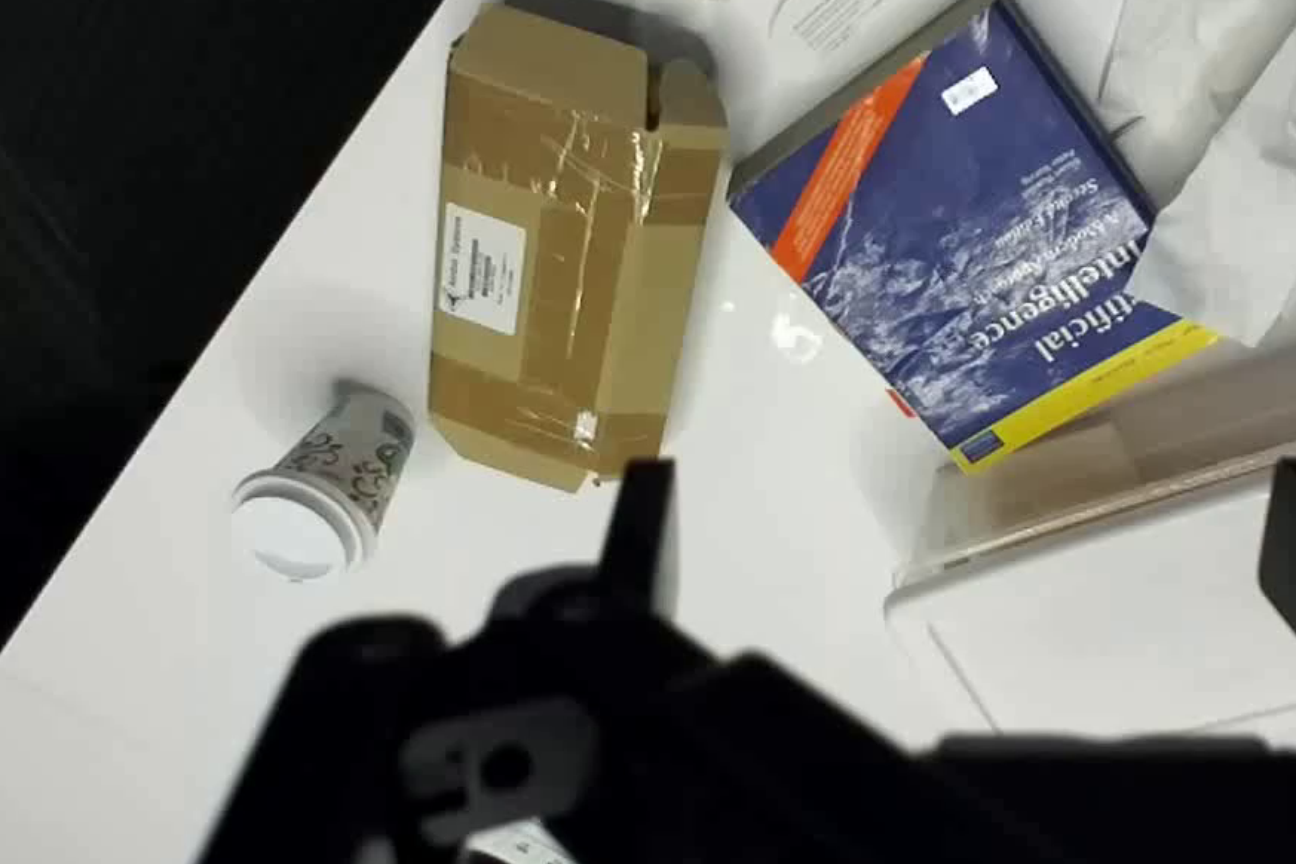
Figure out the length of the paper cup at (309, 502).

approximately 5.3 inches

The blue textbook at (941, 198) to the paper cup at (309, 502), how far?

approximately 16.6 inches

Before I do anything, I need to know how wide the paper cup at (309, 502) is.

approximately 3.1 inches

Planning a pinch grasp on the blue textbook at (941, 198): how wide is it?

approximately 7.1 inches

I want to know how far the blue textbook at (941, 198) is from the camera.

approximately 23.7 inches

